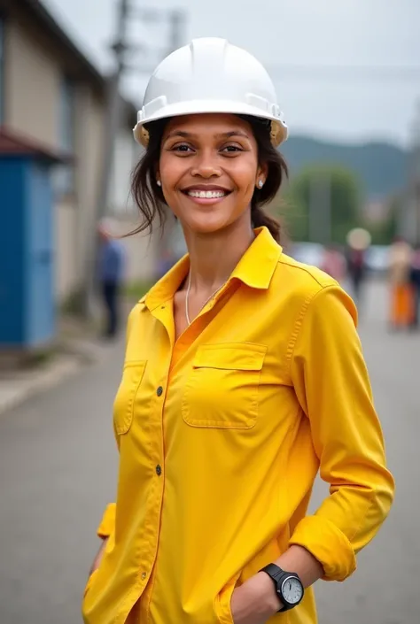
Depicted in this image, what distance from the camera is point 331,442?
6.88 ft

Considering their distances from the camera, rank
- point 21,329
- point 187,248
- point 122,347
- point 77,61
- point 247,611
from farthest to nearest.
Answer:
point 77,61 > point 122,347 > point 21,329 > point 187,248 > point 247,611

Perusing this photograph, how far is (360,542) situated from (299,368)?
399 mm

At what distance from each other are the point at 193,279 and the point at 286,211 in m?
0.54

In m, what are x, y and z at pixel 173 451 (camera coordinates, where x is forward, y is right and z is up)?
(2.15, -0.08, -0.32)

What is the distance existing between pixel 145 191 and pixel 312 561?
115cm

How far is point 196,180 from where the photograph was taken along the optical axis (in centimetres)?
227

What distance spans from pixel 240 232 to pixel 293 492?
0.66 metres

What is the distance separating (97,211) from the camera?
19.6 metres

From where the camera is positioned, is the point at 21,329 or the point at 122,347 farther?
the point at 122,347

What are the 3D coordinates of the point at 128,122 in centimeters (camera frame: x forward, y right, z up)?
(3278, -281, 651)

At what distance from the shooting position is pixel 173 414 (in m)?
2.16

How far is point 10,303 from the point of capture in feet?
39.0

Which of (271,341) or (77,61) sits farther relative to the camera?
(77,61)

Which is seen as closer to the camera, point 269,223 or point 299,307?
point 299,307

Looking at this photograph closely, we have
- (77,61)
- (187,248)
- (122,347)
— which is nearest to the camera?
(187,248)

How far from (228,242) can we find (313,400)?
1.63 ft

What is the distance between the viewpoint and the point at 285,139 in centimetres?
251

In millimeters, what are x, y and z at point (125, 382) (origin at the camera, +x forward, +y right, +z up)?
(2404, -213, -179)

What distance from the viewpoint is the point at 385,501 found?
2.11 m

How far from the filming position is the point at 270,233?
2605mm

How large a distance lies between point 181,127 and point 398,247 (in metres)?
19.1

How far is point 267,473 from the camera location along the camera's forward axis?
2102mm
